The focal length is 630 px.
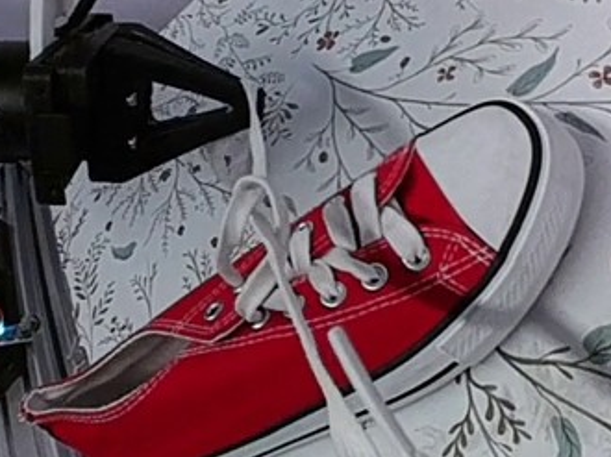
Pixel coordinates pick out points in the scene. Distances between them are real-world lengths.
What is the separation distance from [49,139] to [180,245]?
0.130 metres

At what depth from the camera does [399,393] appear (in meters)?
0.227

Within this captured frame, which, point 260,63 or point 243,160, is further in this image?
point 260,63

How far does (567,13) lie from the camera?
0.961 feet

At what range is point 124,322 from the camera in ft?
1.215

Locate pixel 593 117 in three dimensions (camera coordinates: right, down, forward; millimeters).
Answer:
(125, -48, 253)

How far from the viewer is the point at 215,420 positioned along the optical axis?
0.235m

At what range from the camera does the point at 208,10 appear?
54.2 cm

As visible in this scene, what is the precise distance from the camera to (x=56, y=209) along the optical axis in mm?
508

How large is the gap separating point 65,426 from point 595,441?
207mm

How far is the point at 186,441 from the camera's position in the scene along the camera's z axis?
0.241 m

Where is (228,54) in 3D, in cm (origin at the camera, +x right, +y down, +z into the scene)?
(-6.1, -13.2, 47.1)

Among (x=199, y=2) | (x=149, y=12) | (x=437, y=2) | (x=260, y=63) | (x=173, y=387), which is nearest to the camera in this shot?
(x=173, y=387)

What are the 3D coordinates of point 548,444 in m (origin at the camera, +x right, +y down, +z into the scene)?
(0.081, 0.076, 0.196)

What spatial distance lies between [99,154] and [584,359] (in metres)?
0.229

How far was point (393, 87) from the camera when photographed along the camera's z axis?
33.9cm

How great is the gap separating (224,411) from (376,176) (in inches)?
4.24

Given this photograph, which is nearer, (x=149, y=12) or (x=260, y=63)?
(x=260, y=63)

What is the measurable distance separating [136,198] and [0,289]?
0.149 m

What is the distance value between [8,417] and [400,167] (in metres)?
0.330

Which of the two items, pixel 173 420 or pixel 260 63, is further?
pixel 260 63

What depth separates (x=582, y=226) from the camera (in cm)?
23.0

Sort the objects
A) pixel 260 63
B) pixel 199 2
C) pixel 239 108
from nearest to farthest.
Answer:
pixel 239 108
pixel 260 63
pixel 199 2
